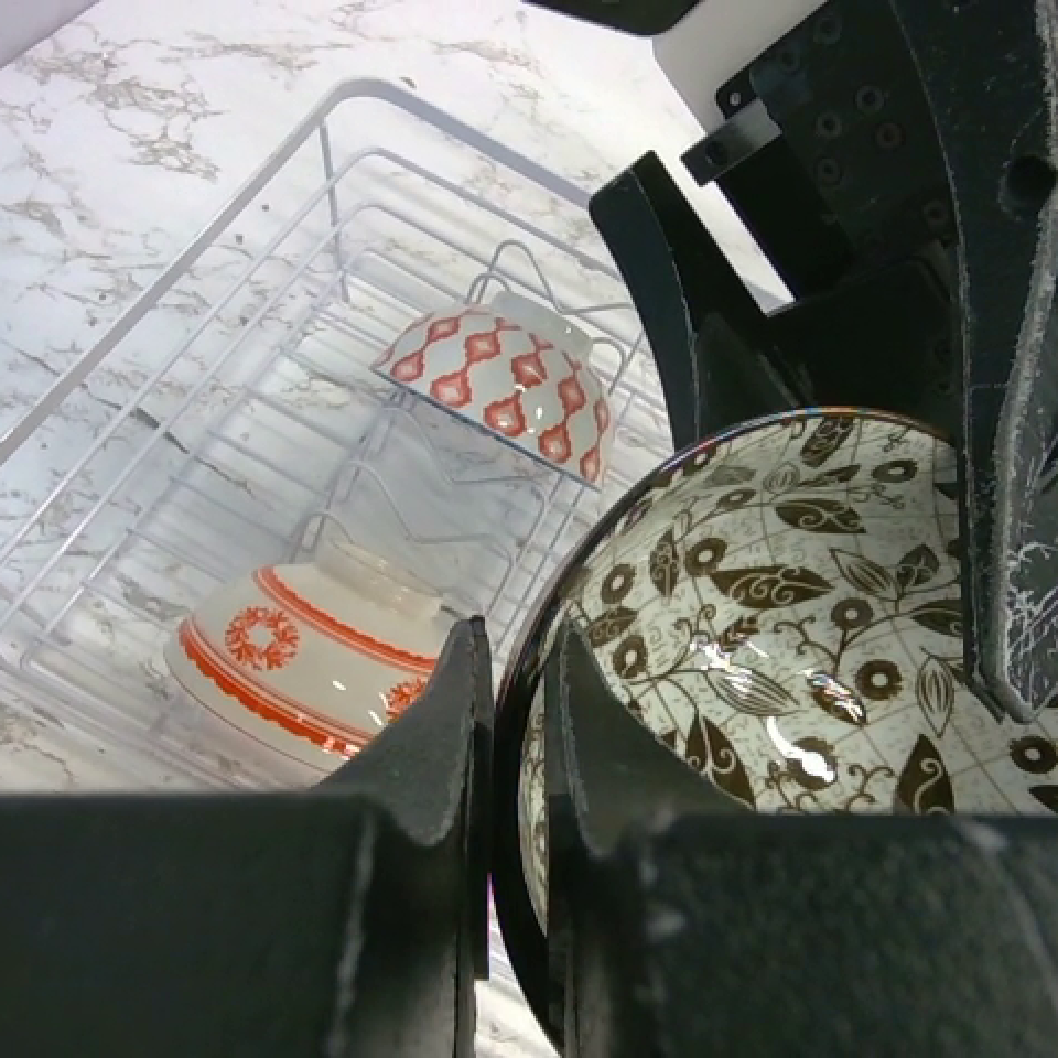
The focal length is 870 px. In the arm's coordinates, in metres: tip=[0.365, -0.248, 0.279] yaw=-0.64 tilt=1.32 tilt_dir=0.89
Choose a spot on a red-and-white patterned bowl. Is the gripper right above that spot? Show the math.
Red-and-white patterned bowl: at (505, 380)
Spot straight below the gripper: (525, 639)
Offset right in the picture ≈ 0.014 m, after correcting for the viewing angle (in raw pixels, the point is left of the landing spot)
Offset up in the picture ≈ 0.150 m
Picture right, in the arm's axes = (cos(yaw), sin(yaw)) = (cos(-0.64), sin(-0.64)) = (0.802, -0.597)
Picture up, in the arm's axes = (-sin(yaw), cos(yaw)) = (0.597, 0.802)
Move = offset right × picture right + offset up × picture up = 0.014 × (0.802, -0.597) + 0.150 × (0.597, 0.802) = (0.101, 0.112) m
New position = tip + move = (0.365, -0.248) + (0.101, 0.112) = (0.466, -0.136) m
Length of the move = √(0.101² + 0.112²) = 0.151 m
Lined up (within 0.02 m)? 0.151 ≥ 0.02, so no
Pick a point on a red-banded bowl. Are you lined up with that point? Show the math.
Red-banded bowl: at (292, 651)
Spot straight below the gripper: (525, 639)
Offset right in the picture ≈ -0.053 m
Offset up in the picture ≈ 0.036 m
Picture right, in the arm's axes = (cos(yaw), sin(yaw)) = (cos(-0.64), sin(-0.64)) = (0.802, -0.597)
Picture up, in the arm's axes = (-sin(yaw), cos(yaw)) = (0.597, 0.802)
Move = offset right × picture right + offset up × picture up = -0.053 × (0.802, -0.597) + 0.036 × (0.597, 0.802) = (-0.021, 0.061) m
New position = tip + move = (0.365, -0.248) + (-0.021, 0.061) = (0.344, -0.187) m
Length of the move = √((-0.021)² + 0.061²) = 0.065 m
Lined up (within 0.02 m)? 0.065 ≥ 0.02, so no
